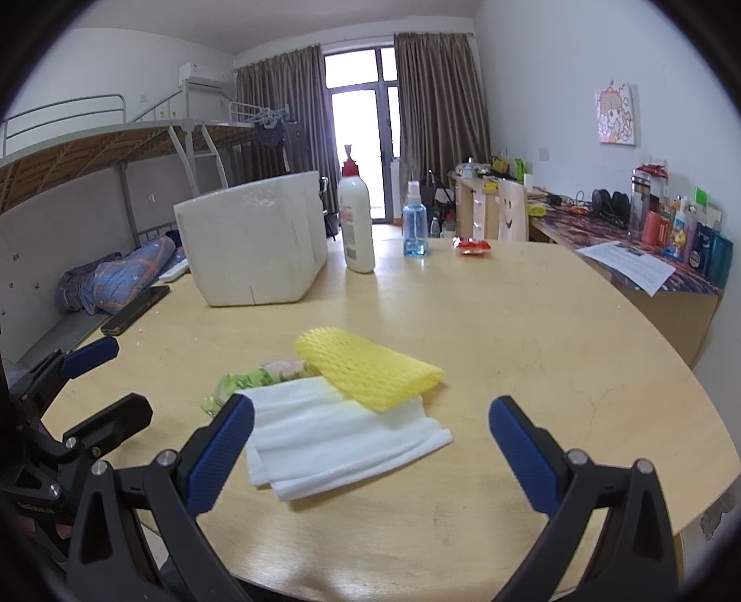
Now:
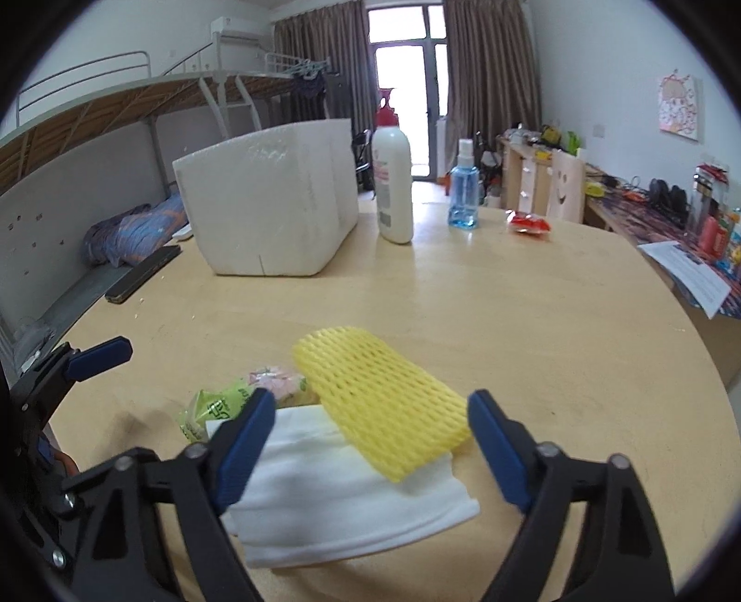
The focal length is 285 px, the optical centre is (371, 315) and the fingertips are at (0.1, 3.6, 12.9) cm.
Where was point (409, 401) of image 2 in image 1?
[386, 363]
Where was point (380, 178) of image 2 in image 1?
[346, 219]
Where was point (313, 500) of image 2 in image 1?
[323, 437]
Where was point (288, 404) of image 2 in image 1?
[296, 378]
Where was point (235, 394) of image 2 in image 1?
[256, 372]
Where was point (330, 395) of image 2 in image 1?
[328, 364]
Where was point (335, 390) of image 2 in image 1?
[330, 360]
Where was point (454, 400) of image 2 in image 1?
[418, 362]
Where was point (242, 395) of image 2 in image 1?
[262, 372]
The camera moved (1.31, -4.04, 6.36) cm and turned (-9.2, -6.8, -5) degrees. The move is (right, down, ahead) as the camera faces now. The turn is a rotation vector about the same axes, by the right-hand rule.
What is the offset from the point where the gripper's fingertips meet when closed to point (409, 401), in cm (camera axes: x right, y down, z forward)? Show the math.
Match in image 1: (386, 363)
Lens distortion: small
Corrected for the turn = (386, 363) rotated by (9.2, 6.8, 5) degrees = (418, 320)
Parallax in y = 320 - 401 = -81 px
Pixels from centre = 320 - 315 = 5 px
Depth = (focal length · move down - pixels from centre · move ahead) / parallax = (285 · (-4.04) - 5 · 6.36) / (-81) = (-1151.4 - 31.8) / (-81) = -1183.2 / (-81) = 14.6 cm
Right of the camera ≈ 2.1 cm
Down from the camera ≈ 4.6 cm
Offset = (right, down, depth) - fingertips = (2.1, 4.6, 14.6) - (0.1, 3.6, 12.9) = (2.0, 1.0, 1.7) cm
Is that point where the fingertips would close? maybe
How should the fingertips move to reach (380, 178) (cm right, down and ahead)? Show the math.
Match in image 1: (346, 219)
Lens distortion: too large to triangulate
Depth by eye ≈ 30.3 cm
Right of the camera ≈ 1.1 cm
Down from the camera ≈ -16.0 cm
Offset = (right, down, depth) - fingertips = (1.1, -16.0, 30.3) - (0.1, 3.6, 12.9) = (1.0, -19.6, 17.4) cm
Is that point where the fingertips would close? no
